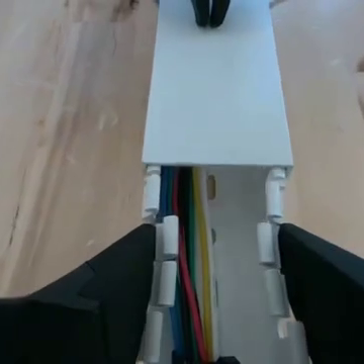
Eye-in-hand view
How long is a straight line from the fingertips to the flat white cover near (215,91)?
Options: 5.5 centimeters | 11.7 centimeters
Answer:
5.5 centimeters
